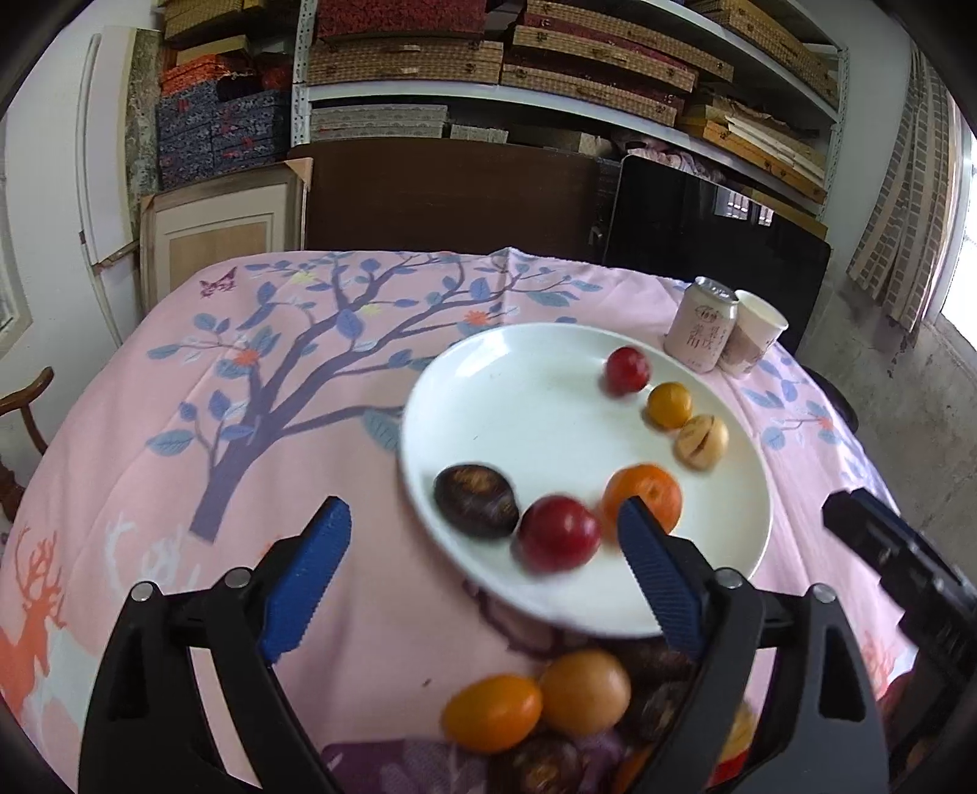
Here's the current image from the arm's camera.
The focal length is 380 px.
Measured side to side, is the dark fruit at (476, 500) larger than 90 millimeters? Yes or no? No.
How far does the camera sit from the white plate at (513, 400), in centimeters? 28.3
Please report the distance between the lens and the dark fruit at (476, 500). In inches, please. 7.3
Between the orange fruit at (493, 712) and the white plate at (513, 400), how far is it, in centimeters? 21.3
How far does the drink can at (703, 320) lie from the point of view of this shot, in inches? 12.9
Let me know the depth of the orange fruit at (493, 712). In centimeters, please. 10.9
